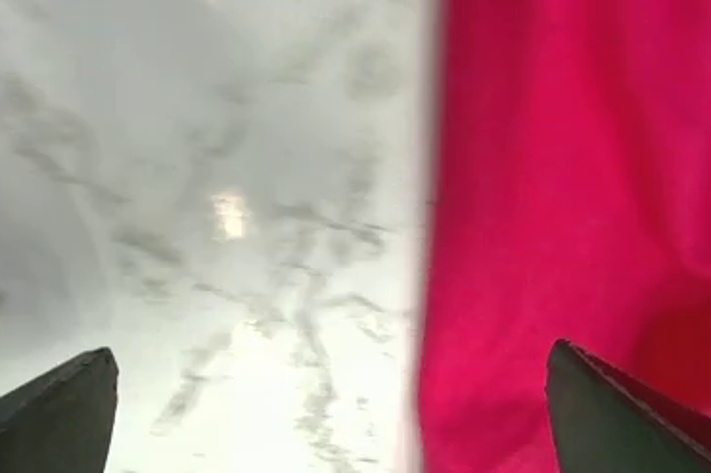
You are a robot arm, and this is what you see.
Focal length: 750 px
the cloth at (690, 94) L-R distance from jaws: Right 93 mm.
the cloth at (690, 94) along-axis offset from the gripper tips: 76 mm.
